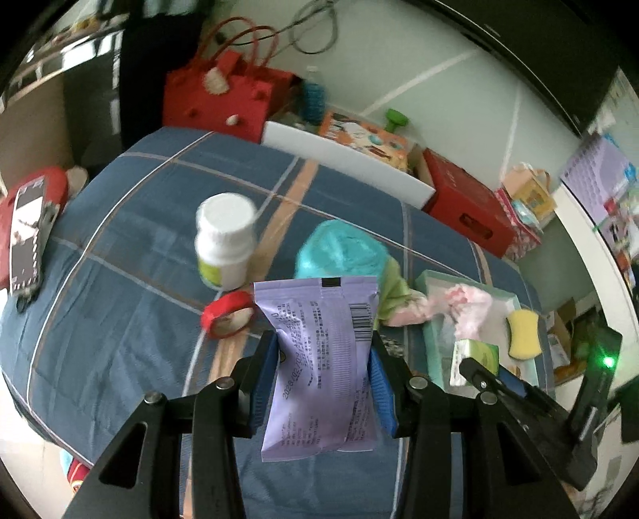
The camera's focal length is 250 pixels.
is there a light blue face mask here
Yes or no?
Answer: no
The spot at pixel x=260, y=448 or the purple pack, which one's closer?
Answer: I'd say the purple pack.
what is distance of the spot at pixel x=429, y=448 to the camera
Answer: 4.6 cm.
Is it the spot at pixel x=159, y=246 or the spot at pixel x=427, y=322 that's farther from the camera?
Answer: The spot at pixel x=427, y=322 is further away.
